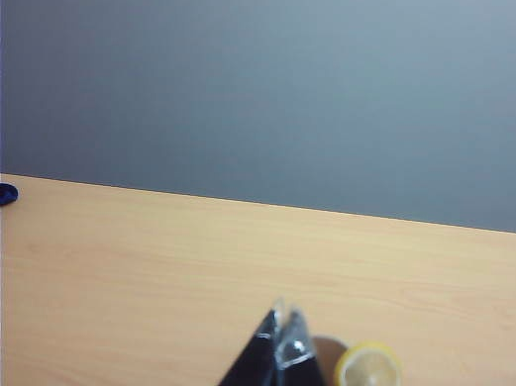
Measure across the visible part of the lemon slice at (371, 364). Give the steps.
Physical span ≈ 4.9 cm
Opposite edges: (337, 364), (399, 364)
Span in pixels = 399 - 337 = 62 px
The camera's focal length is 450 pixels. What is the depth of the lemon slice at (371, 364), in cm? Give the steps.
Distance from the camera = focal length · physical span / span in pixels = 450 · 4.9 / 62 = 35.6 cm
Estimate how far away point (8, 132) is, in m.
0.755
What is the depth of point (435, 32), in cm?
63.8
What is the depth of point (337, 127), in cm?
70.7
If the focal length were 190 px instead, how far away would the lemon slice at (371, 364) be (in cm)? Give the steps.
Distance from the camera = focal length · physical span / span in pixels = 190 · 4.9 / 62 = 15.0 cm
